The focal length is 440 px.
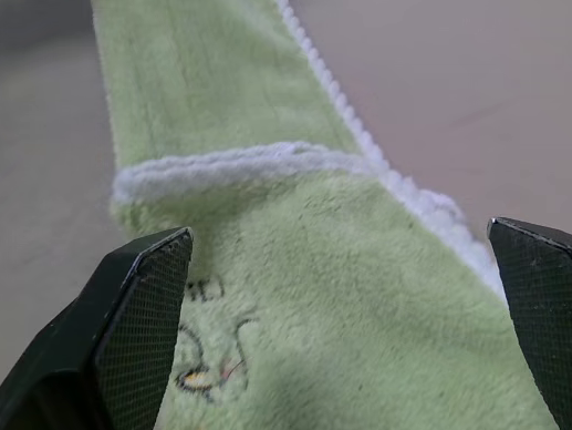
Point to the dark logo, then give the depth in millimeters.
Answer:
(210, 360), 125 millimeters

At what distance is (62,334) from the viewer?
62 mm

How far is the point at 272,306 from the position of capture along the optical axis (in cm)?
13.5

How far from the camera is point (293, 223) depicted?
0.148 metres

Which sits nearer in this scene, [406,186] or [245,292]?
[245,292]

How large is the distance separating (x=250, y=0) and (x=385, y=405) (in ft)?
0.748

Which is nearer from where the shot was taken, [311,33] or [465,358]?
[465,358]

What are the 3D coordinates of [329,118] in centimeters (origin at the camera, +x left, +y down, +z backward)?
(-2.1, -4.8, -21.4)

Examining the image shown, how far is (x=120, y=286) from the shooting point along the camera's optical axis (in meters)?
0.069

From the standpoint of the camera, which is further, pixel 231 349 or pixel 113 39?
pixel 113 39

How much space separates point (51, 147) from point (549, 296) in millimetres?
217

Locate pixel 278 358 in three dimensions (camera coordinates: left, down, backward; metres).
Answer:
(0.002, 0.041, -0.127)

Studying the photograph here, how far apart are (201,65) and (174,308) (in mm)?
153

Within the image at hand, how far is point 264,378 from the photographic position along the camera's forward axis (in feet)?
0.406

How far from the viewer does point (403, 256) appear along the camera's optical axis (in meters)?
0.152

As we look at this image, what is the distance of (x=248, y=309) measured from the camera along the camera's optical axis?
134 mm

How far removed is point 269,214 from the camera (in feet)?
0.493

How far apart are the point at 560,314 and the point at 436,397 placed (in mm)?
59
